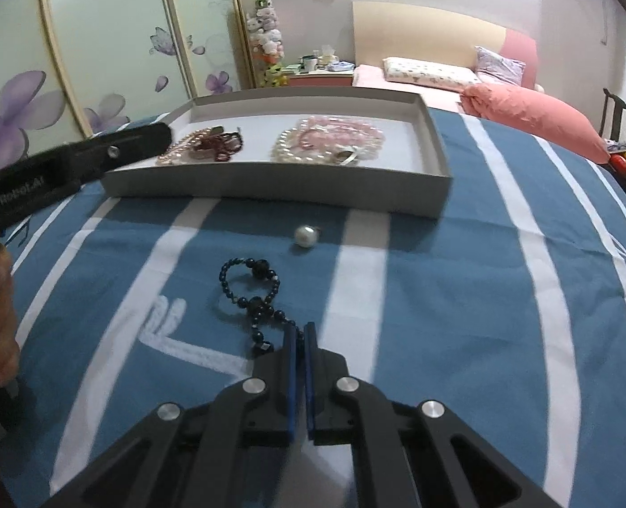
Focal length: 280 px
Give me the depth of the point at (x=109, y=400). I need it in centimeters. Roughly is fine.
10cm.

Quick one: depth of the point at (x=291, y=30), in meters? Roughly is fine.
Around 1.62m.

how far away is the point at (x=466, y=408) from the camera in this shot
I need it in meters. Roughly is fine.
Depth: 0.10m.

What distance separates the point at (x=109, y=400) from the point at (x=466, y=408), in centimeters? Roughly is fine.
It's about 18cm.

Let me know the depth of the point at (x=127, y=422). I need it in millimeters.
Roughly 97mm.

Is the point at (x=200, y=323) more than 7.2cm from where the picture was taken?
Yes.

